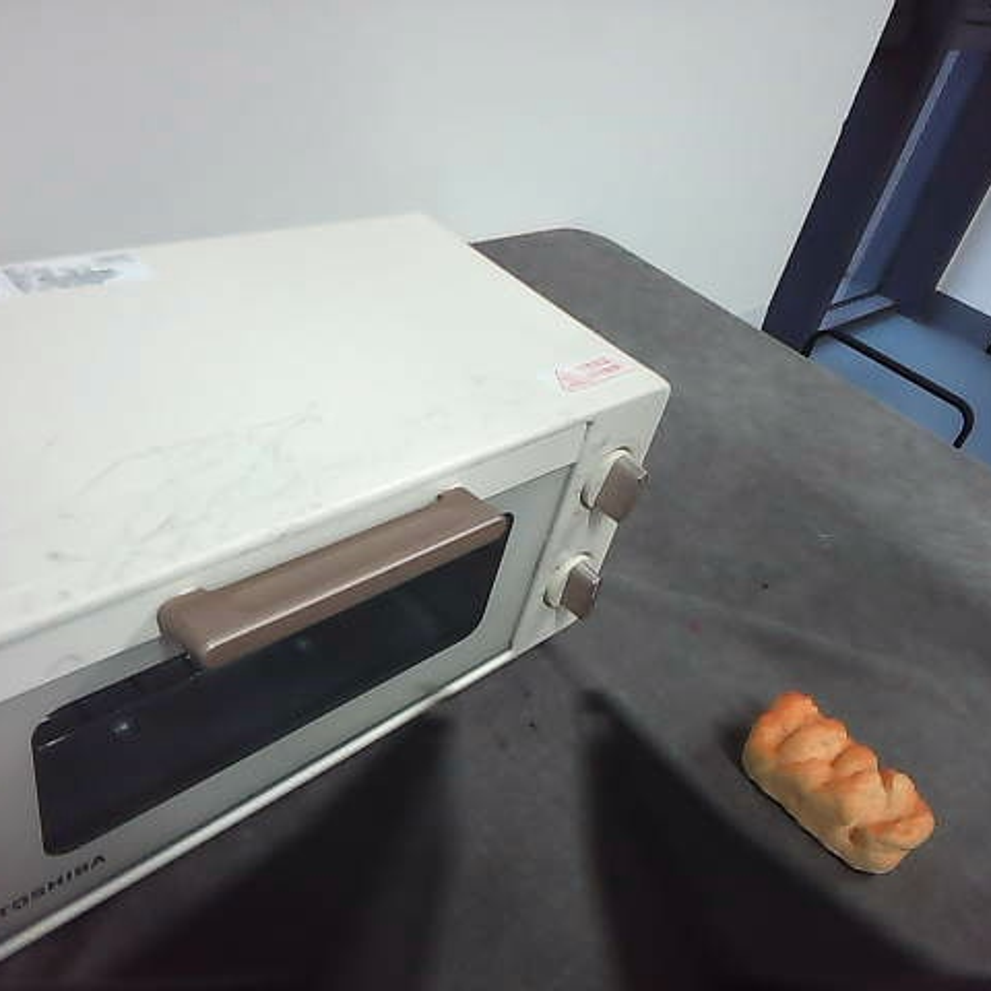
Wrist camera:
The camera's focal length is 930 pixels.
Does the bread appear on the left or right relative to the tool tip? right
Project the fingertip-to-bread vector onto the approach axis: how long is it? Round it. around 12in
